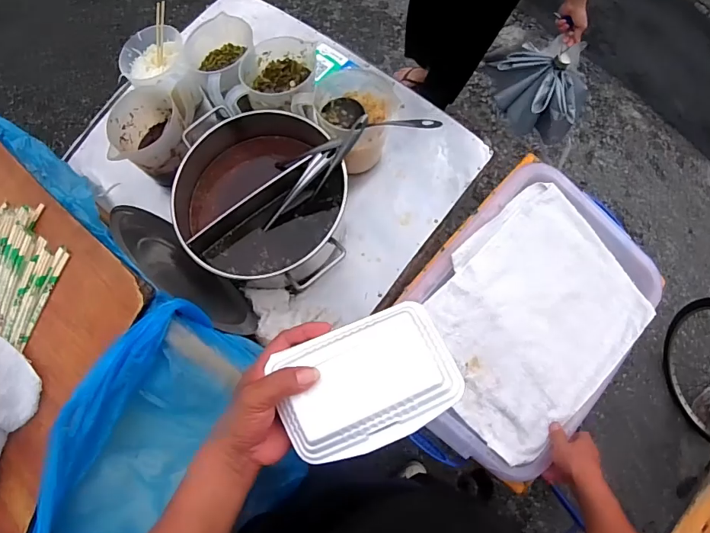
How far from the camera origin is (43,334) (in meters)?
0.551

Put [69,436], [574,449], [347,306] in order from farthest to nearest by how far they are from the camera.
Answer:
[347,306] → [574,449] → [69,436]

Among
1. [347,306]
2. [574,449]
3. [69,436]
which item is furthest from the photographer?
[347,306]

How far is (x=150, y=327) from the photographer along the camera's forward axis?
1.797ft

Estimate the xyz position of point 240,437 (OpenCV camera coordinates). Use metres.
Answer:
(-0.108, 0.152, 0.402)

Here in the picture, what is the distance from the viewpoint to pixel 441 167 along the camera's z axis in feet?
3.150

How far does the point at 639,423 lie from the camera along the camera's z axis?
1512 mm

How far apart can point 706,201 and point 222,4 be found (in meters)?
2.078

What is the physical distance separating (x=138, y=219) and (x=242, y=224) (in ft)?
0.639

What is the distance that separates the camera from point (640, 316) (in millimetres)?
729

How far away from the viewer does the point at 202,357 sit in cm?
54.8

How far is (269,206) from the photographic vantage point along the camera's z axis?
2.807 ft

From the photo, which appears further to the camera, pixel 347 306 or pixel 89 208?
pixel 347 306

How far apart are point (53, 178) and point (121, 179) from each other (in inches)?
12.76

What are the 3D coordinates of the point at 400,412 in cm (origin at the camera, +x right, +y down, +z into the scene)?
(3.9, 12.9, 40.2)

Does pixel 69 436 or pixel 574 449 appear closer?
pixel 69 436

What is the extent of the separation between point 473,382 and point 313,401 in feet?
1.287

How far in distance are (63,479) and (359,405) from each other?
0.461 m

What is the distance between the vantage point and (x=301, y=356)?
43.7 centimetres

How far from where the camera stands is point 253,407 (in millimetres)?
403

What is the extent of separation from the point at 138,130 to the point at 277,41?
320mm

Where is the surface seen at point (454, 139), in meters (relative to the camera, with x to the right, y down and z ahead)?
(0.210, -0.281, 0.983)
